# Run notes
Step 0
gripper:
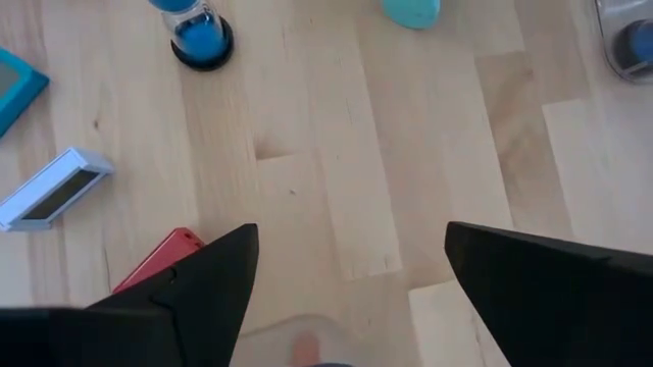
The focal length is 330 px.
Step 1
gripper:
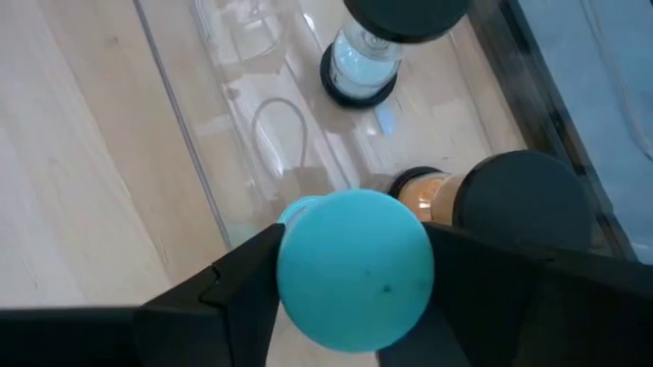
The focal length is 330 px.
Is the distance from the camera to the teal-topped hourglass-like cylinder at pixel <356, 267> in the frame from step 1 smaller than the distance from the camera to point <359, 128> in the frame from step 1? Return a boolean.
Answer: true
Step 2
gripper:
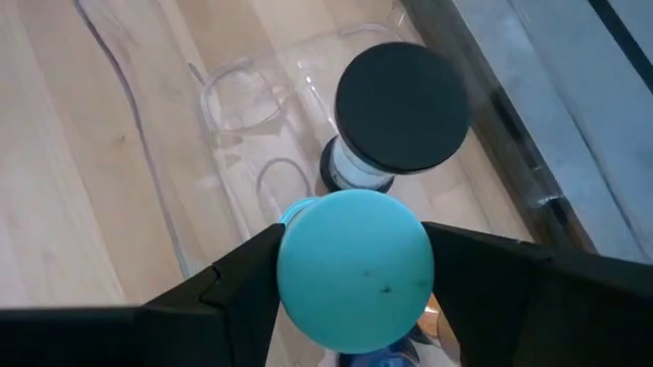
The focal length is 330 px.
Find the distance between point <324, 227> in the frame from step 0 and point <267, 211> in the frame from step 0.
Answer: Estimated: 4.3cm.
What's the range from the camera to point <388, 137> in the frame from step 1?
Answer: Its depth is about 20.9cm.
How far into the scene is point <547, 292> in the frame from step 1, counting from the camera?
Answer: 5.6cm or so.
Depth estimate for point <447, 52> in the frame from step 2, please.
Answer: Roughly 22.7cm.
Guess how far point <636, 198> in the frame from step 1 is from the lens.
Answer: I'd estimate 21.0cm.
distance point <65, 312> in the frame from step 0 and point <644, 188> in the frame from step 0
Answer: About 37.3cm.
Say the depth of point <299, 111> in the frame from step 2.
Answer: About 21.7cm.
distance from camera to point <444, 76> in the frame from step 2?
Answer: Point <444, 76> in the frame from step 2 sits about 11.4cm away.
